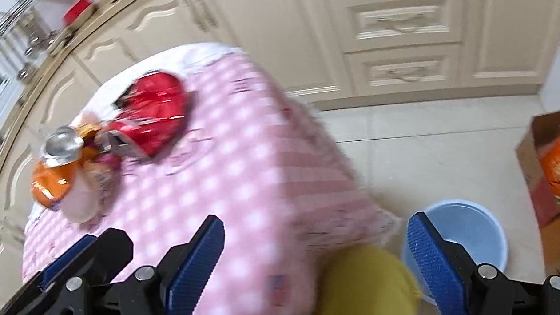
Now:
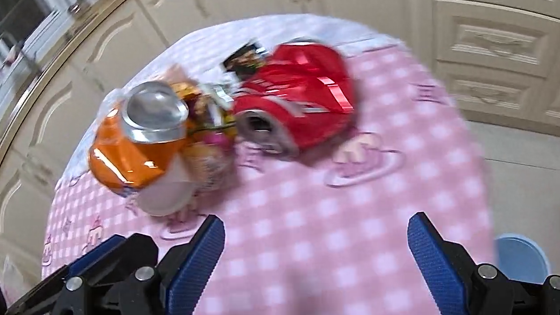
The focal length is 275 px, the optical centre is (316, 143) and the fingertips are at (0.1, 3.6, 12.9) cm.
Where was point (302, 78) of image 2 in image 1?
[148, 101]
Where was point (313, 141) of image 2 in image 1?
[153, 145]
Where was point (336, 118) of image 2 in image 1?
[166, 125]
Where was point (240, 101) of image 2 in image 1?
[107, 127]
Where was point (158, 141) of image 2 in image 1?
[62, 164]
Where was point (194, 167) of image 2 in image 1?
[89, 179]
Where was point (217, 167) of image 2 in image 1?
[103, 177]
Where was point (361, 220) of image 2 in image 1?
[181, 195]
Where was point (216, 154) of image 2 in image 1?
[103, 168]
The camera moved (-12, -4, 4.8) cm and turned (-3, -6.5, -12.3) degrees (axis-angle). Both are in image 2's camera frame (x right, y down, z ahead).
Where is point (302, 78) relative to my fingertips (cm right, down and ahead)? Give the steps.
Same point in image 1: (148, 101)
Lens distortion: too large to triangulate
Depth by eye ≈ 20.8 cm
Right of the camera = (x - centre x) × depth / focal length = (302 - 316) × 20.8 / 275 = -1.1 cm
Down from the camera = (y - centre y) × depth / focal length = (78 - 143) × 20.8 / 275 = -4.9 cm
Offset = (right, down, depth) - fingertips = (-1.1, -4.9, 20.8) - (0.1, 3.6, 12.9) = (-1.2, -8.5, 7.9) cm
Is that point where the fingertips would close? no
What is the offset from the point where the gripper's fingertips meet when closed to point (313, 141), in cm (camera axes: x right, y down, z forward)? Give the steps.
Same point in image 1: (153, 145)
Lens distortion: too large to triangulate
Depth by eye ≈ 19.1 cm
Right of the camera = (x - centre x) × depth / focal length = (313 - 316) × 19.1 / 275 = -0.2 cm
Down from the camera = (y - centre y) × depth / focal length = (141 - 143) × 19.1 / 275 = -0.1 cm
Offset = (right, down, depth) - fingertips = (-0.2, -0.1, 19.1) - (0.1, 3.6, 12.9) = (-0.3, -3.7, 6.2) cm
Is that point where the fingertips would close? no
